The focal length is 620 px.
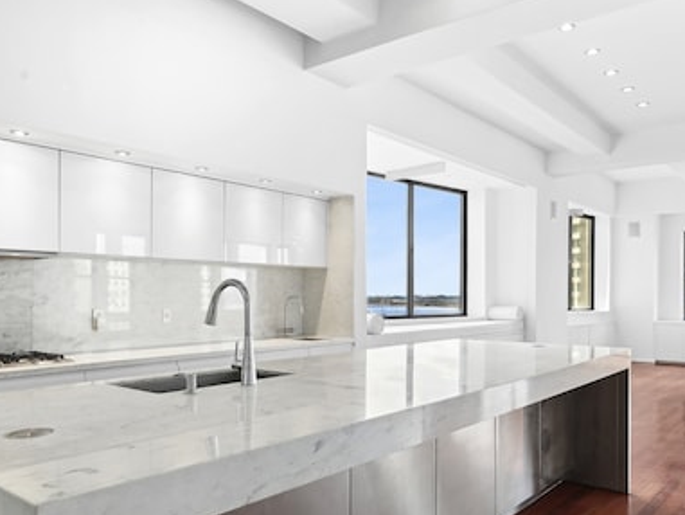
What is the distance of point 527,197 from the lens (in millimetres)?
7943

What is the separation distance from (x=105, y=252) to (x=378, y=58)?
2177 mm

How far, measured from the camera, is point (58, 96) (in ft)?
10.5

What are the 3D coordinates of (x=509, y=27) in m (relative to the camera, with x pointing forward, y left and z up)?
(3.76, -0.99, 1.35)

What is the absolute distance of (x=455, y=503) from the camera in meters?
2.62

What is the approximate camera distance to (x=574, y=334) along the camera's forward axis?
31.1ft

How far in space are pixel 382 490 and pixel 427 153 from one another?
173 inches

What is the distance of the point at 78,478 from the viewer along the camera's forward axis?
107 centimetres

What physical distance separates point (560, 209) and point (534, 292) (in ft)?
4.48

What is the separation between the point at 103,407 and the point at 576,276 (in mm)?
10256

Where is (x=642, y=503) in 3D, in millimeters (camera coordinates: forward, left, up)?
(3343, -1674, -1369)

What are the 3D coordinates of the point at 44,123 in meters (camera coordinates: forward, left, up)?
(3.14, 1.47, 0.65)

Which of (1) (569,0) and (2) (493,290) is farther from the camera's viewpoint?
(2) (493,290)

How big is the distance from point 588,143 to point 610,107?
1.69 ft

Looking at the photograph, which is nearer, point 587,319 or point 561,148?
point 561,148

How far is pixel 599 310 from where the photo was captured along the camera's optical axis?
1078cm

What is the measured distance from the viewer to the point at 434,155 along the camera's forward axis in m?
6.17

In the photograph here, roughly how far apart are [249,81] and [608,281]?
28.7 feet

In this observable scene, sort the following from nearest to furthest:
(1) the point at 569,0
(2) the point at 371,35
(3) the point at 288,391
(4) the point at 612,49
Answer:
(3) the point at 288,391 → (1) the point at 569,0 → (2) the point at 371,35 → (4) the point at 612,49

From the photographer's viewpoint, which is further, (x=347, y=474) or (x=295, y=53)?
(x=295, y=53)

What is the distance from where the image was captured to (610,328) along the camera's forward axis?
10781 millimetres

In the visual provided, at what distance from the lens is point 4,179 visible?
3.15 meters

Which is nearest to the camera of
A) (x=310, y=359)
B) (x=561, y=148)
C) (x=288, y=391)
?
(x=288, y=391)
